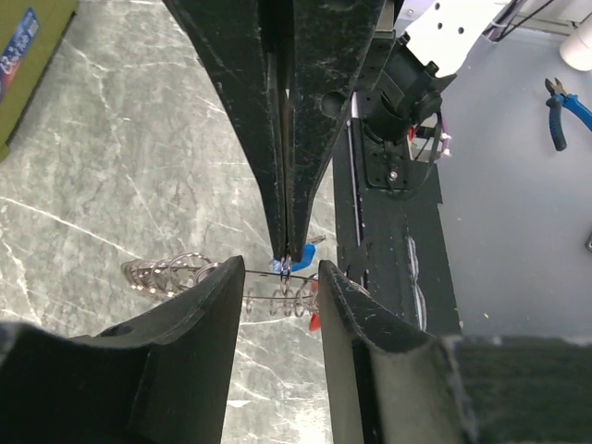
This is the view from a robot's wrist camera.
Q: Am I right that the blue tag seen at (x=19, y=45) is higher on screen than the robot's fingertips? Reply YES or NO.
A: YES
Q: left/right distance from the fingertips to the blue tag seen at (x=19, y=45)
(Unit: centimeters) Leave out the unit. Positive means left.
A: +30
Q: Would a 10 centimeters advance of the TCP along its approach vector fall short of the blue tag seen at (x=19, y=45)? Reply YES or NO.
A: YES
